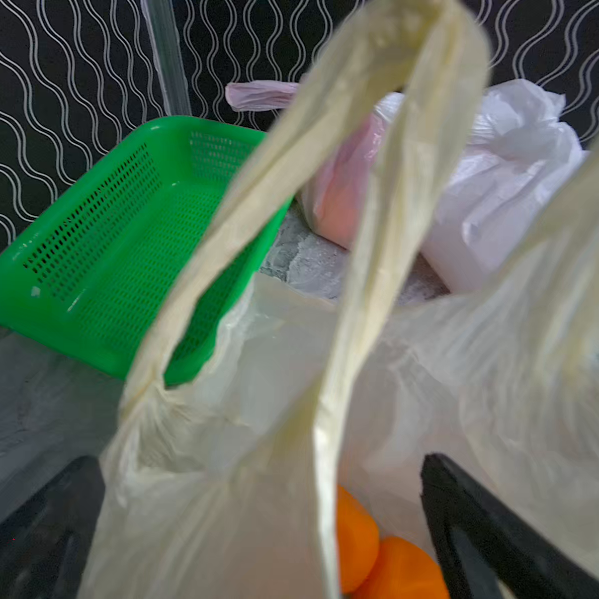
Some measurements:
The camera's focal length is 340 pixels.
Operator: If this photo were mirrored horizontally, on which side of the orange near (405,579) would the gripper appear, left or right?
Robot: right
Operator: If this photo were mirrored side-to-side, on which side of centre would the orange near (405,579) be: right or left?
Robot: left
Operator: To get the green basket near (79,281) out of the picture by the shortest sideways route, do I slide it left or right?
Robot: left
